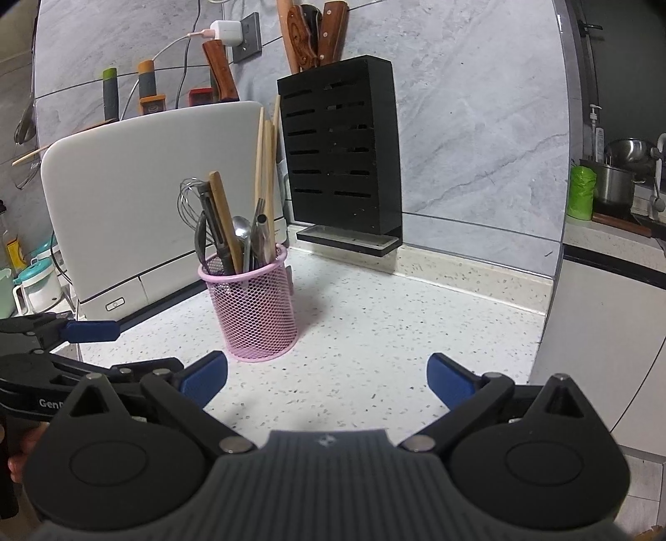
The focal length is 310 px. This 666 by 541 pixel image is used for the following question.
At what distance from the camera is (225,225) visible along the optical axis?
27.4 cm

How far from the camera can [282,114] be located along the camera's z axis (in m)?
0.41

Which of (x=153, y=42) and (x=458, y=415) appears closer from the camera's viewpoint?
(x=458, y=415)

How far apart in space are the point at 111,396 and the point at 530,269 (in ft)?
1.29

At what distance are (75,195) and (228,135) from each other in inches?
9.54

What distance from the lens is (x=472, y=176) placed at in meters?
0.32

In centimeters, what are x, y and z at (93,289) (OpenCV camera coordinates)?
(-30.7, 1.1, 32.4)

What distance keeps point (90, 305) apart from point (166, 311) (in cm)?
11.8

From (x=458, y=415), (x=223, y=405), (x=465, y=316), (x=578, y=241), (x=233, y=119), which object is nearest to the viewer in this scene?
(x=458, y=415)

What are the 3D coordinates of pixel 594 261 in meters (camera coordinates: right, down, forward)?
(0.718, -0.051, 0.615)

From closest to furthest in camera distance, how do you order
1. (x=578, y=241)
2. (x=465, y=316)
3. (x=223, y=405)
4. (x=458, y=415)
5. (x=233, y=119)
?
(x=458, y=415)
(x=223, y=405)
(x=465, y=316)
(x=233, y=119)
(x=578, y=241)

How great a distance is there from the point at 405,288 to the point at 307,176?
0.21 metres

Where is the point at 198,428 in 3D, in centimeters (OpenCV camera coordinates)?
(-2.9, 3.3, 6.0)

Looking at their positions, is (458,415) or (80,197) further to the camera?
(80,197)

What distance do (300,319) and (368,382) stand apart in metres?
0.13

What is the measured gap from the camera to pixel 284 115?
1.327 feet

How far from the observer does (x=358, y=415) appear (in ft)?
0.76

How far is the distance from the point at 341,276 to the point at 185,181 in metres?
0.27

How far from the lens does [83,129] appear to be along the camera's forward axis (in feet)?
1.14

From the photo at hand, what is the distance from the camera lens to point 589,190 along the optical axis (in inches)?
23.20

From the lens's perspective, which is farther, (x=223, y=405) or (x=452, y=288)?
(x=452, y=288)

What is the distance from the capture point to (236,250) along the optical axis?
0.29 m

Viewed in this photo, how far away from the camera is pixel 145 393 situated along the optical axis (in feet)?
0.24
